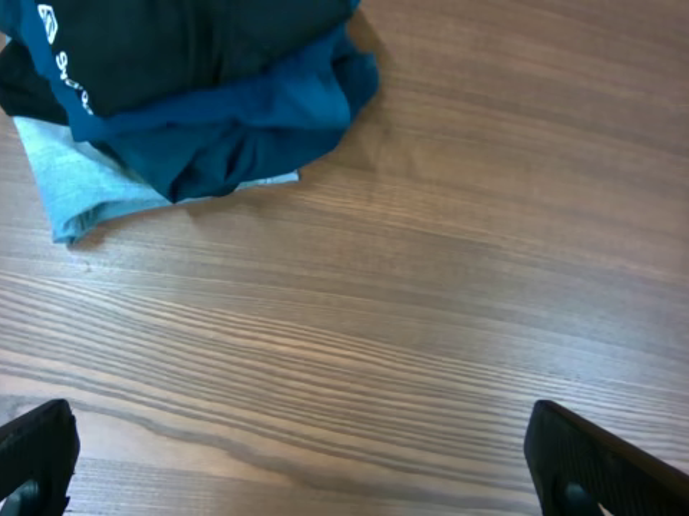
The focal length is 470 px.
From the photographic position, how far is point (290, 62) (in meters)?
0.35

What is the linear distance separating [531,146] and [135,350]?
466 millimetres

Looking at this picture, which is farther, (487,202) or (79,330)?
(487,202)

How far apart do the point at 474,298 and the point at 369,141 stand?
0.648 feet

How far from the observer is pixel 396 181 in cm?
49.4

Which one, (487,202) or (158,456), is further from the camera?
(487,202)

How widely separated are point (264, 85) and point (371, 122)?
16.6cm

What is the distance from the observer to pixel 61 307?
41.2 cm

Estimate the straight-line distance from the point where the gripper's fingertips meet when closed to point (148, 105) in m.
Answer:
0.32

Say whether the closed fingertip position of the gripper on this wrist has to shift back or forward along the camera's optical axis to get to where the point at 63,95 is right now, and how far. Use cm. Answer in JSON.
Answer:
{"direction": "forward", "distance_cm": 22.5}

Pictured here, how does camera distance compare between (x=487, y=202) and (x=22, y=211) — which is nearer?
(x=22, y=211)

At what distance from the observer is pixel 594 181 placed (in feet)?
1.78

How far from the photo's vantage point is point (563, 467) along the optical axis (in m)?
0.09

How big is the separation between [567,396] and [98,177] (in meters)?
0.51

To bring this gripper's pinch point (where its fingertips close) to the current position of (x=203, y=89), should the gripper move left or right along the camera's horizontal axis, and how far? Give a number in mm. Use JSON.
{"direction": "left", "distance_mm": 99}

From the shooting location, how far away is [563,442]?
8.6 cm

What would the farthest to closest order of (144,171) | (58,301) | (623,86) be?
(623,86), (58,301), (144,171)

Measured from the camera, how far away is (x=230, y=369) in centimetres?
43.7

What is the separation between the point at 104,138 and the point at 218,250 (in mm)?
146

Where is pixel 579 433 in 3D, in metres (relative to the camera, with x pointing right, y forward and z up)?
(0.039, 0.081, -0.030)

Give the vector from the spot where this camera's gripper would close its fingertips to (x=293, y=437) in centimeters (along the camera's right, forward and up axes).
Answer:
(-4.0, 34.7, -13.8)

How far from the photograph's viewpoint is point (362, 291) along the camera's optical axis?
0.47 metres

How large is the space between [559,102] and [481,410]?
0.35 m

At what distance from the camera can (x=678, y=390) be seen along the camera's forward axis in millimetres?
531

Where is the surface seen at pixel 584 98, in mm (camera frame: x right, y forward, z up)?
(273, 553, 183)

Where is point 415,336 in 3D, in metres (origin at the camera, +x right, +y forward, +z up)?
(0.070, 0.478, -0.079)

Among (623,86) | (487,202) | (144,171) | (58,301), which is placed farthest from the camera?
(623,86)
